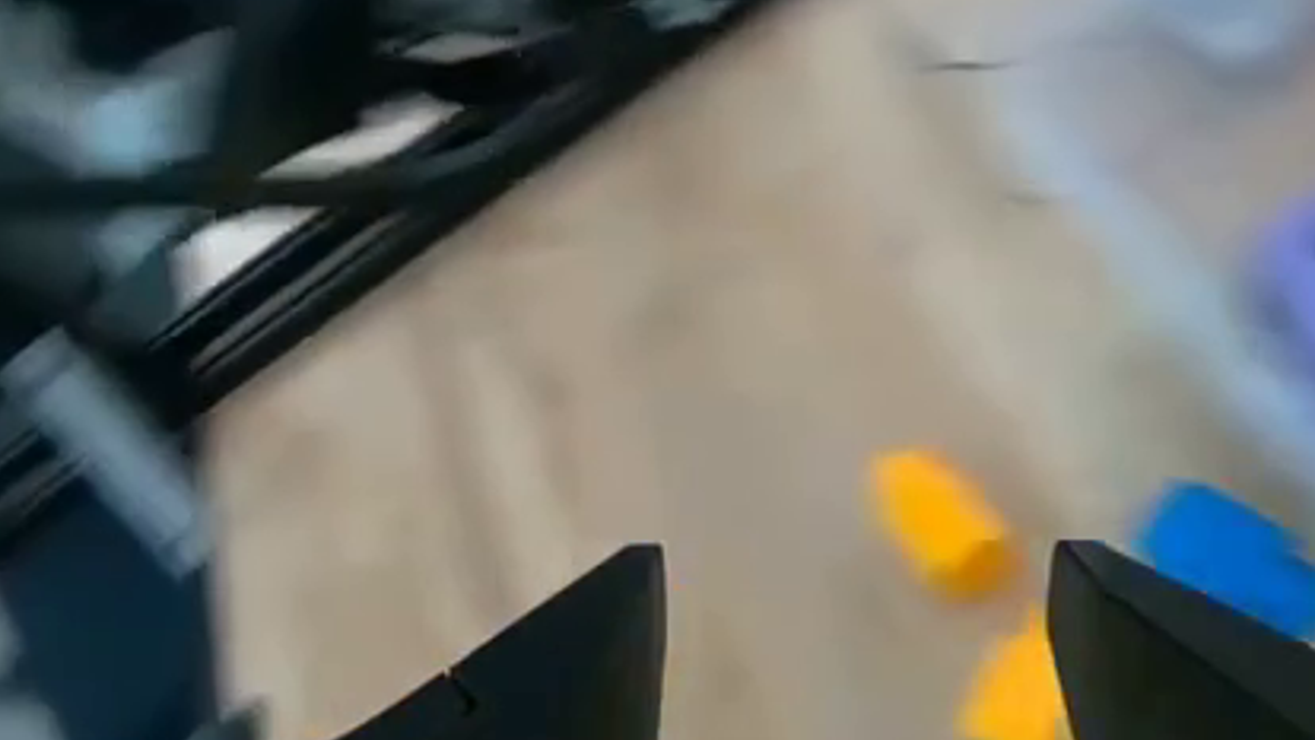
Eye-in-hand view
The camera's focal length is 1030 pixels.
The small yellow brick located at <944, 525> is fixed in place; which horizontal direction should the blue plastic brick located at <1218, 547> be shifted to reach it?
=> left
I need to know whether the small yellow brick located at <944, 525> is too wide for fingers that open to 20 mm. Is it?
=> yes
